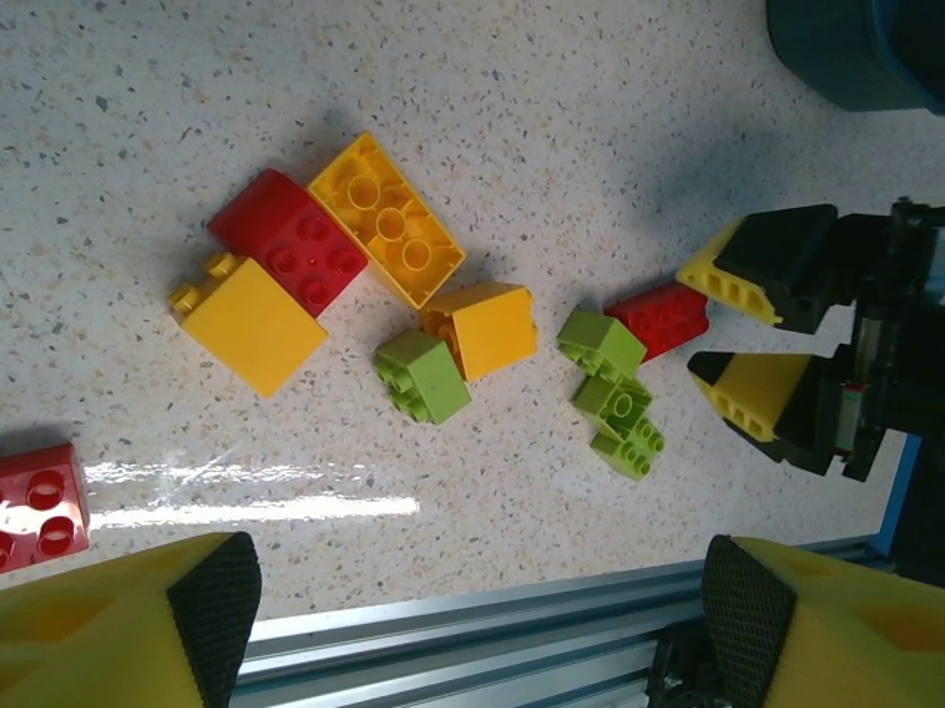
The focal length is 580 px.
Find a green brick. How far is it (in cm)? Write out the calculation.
Position in the image: (595, 339)
Edge pixels: (563, 327), (638, 365)
Size in pixels = sqrt((638 - 563)^2 + (365 - 327)^2) = 84 px
Physical size: about 4.3 cm
Depth = focal length * physical size / size in pixels = 580 * 4.3 / 84 = 29.7 cm
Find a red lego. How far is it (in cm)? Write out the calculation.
Position in the image: (273, 224)
Edge pixels: (239, 193), (341, 289)
Size in pixels = sqrt((341 - 239)^2 + (289 - 193)^2) = 140 px
Physical size: about 4.9 cm
Depth = focal length * physical size / size in pixels = 580 * 4.9 / 140 = 20.3 cm
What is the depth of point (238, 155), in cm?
20.7
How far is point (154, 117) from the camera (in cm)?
19.1
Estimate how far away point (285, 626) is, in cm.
25.5
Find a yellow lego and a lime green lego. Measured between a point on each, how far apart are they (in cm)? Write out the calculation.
Yellow lego: pixel (241, 313), depth: about 18.8 cm
Lime green lego: pixel (415, 365), depth: about 22.7 cm
Gap across the image: about 5.6 cm
Depth gap = 22.7 - 18.8 = 3.9 cm
Total distance = sqrt(gap across the image^2 + depth gap^2) = sqrt(5.6^2 + 3.9^2) = 6.8 cm
